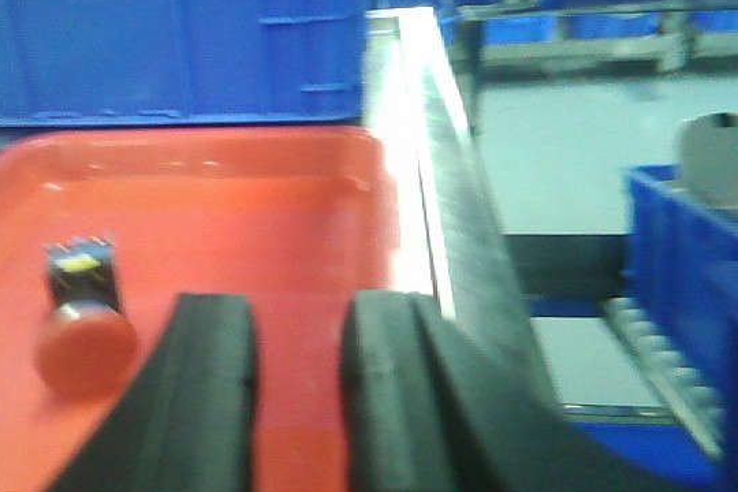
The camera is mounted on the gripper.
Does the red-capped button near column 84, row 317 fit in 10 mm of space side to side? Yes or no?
no
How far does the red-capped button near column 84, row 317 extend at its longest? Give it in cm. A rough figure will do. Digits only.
7
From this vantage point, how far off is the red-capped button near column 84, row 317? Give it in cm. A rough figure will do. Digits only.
26
